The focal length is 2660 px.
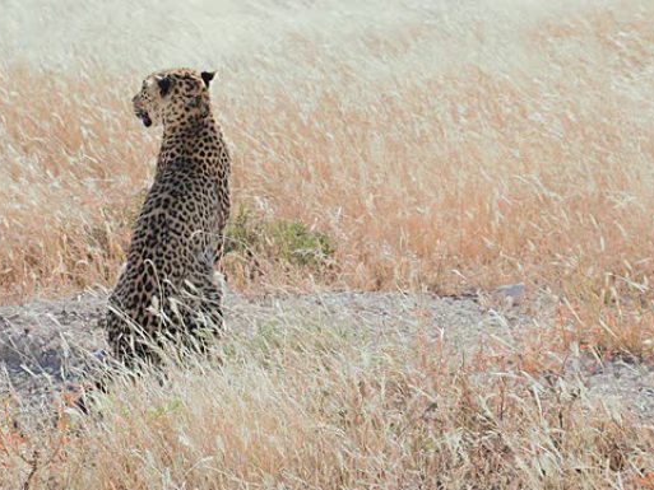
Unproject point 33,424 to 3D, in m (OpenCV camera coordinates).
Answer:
(-0.88, 0.54, 8.01)

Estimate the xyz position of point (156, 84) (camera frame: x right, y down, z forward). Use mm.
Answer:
(-600, -564, 9343)

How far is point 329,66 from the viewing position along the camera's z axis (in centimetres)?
1823

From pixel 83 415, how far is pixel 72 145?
8.09 m

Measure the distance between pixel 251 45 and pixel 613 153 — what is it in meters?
7.40

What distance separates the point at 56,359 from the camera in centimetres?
927

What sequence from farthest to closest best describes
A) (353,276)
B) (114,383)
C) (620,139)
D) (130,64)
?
(130,64)
(620,139)
(353,276)
(114,383)

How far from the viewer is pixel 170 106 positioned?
9413 millimetres

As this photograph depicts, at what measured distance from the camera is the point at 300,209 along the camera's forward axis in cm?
1318

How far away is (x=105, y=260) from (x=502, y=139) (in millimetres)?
3331

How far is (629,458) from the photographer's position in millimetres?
6521

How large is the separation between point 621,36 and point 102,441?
14441 mm

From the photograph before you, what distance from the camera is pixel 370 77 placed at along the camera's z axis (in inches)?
691

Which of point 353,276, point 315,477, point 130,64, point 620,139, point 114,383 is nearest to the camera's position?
point 315,477

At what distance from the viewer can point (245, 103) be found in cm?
1608

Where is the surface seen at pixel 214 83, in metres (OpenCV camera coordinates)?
(-0.72, -1.04, 17.12)

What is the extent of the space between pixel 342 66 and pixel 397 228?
6.08m

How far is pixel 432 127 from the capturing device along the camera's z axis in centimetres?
1524

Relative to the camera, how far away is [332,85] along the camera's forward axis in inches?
672

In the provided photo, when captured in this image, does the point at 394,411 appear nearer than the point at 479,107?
Yes

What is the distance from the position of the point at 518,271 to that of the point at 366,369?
4.22 metres

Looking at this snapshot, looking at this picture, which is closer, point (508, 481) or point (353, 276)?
point (508, 481)

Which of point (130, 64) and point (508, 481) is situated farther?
point (130, 64)
